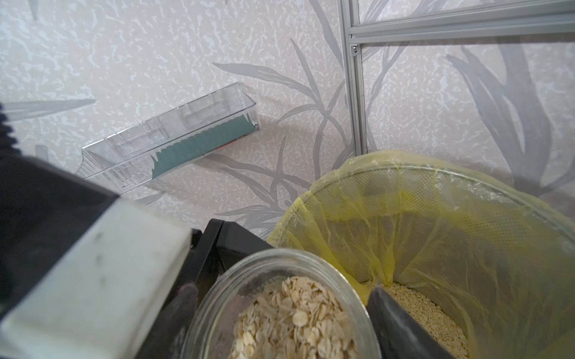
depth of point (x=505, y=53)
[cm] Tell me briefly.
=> About 29.1 cm.
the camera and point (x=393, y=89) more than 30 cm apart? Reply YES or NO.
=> YES
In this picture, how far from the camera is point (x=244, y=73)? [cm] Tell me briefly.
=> Somewhere near 46.8 cm.
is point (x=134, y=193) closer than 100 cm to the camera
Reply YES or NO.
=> YES
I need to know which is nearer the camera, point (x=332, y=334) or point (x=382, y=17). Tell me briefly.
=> Point (x=332, y=334) is closest.
